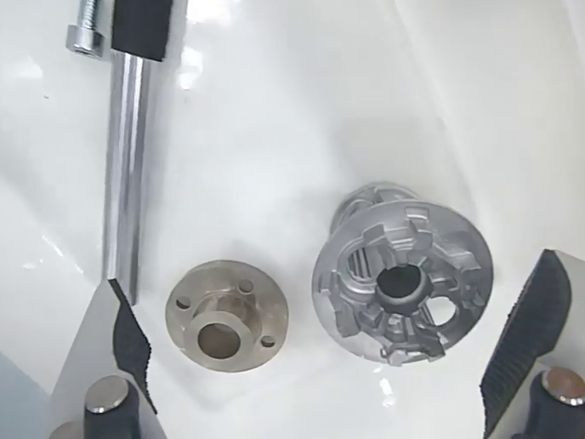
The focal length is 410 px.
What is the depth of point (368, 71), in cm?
16.3
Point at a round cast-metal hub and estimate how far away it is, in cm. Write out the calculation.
Position in the image: (224, 312)
Edge pixels: (166, 316), (287, 316)
Size in pixels = 287 − 166 = 121 px
Real size ≈ 5.5 cm
Distance from the camera = focal length × real size / size in pixels = 410 × 5.5 / 121 = 18.6 cm
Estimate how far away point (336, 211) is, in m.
0.182
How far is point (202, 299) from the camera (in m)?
0.185
